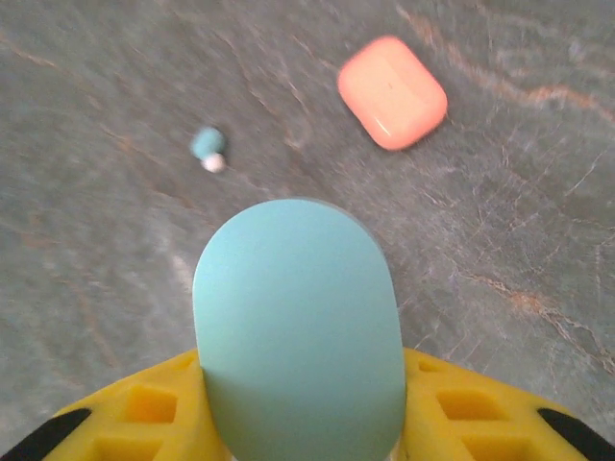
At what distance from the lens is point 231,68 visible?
24.7cm

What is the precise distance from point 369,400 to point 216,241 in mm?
42

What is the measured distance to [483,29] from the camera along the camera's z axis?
0.213 metres

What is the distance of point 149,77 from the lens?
262 mm

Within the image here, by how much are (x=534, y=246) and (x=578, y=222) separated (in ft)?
0.081

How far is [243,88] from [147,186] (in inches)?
3.62

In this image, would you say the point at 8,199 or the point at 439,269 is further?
the point at 8,199

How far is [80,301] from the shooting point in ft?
0.840

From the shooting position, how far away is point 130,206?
0.835ft

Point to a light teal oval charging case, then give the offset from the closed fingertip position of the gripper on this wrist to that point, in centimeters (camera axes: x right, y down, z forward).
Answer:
(298,327), offset (-0.3, -1.7, -2.3)

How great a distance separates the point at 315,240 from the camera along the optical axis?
71 mm

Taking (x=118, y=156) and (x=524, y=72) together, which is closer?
(x=524, y=72)

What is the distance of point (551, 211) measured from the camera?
0.643 feet

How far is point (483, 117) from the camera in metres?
0.208

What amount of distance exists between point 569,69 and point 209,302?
0.745ft

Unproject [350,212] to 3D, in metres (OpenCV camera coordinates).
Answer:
(0.023, -0.009, 0.220)

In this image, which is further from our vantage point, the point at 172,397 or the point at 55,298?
the point at 55,298

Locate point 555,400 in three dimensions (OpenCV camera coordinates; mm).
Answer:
(123, 87, 187)
